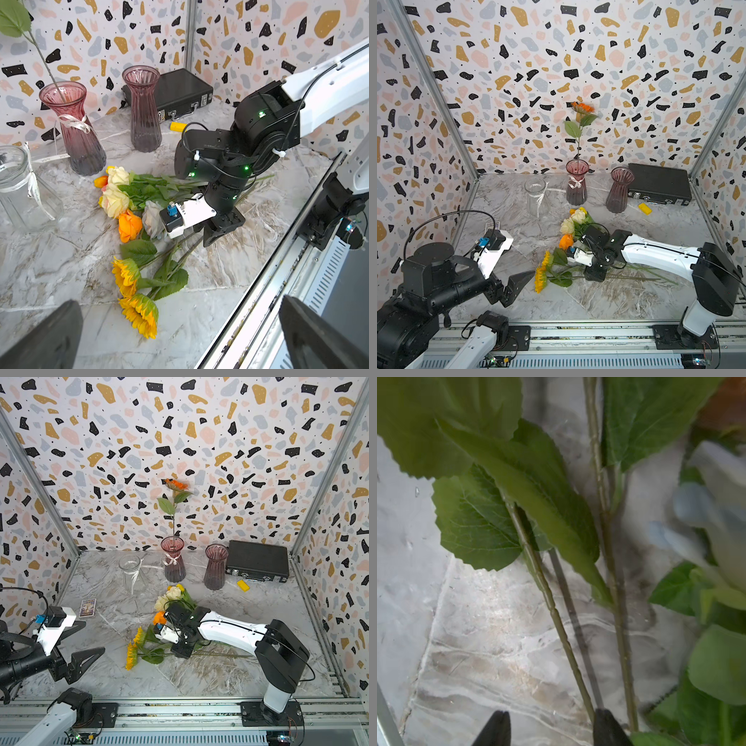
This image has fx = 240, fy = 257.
Tell the distance of the fingers tips to the green stem near x=560, y=632.
approximately 56 mm
